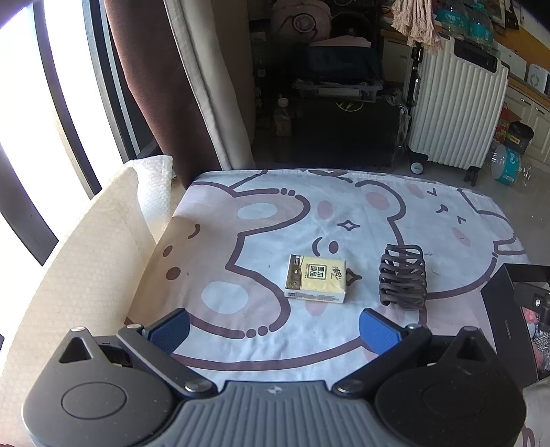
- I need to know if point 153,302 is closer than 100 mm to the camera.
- No
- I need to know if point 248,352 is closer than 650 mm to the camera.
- Yes
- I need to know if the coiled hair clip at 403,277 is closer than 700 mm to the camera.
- Yes
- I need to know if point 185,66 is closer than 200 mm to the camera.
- No
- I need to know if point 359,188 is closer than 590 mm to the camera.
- Yes
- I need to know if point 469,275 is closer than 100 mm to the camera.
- No
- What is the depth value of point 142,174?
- 326 mm
